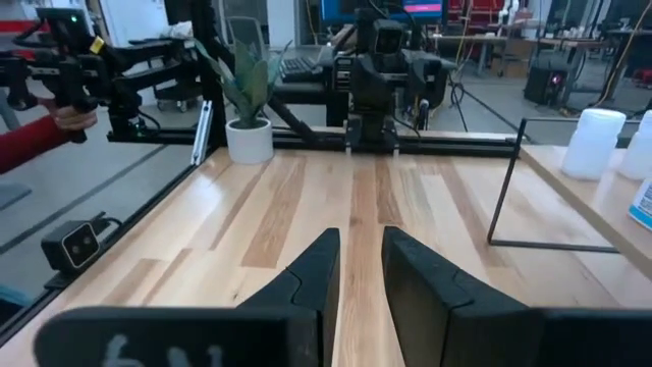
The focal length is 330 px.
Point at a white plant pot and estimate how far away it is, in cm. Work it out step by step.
Position in the image: (248, 141)
Edge pixels: (228, 142), (271, 139)
Size in the image = √((271 − 228)² + (142 − 139)²) = 43 px
Real size ≈ 9.7 cm
Depth = focal length × real size ÷ size in the image = 330 × 9.7 ÷ 43 = 74.4 cm
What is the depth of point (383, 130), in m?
0.740
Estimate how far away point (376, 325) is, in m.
0.324
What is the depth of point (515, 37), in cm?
394.5
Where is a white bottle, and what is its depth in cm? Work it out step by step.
Position in the image: (594, 141)
Edge pixels: (578, 179), (606, 110)
Size in the image = √((606 − 578)² + (179 − 110)²) = 74 px
Real size ≈ 6.5 cm
Depth = focal length × real size ÷ size in the image = 330 × 6.5 ÷ 74 = 29.0 cm
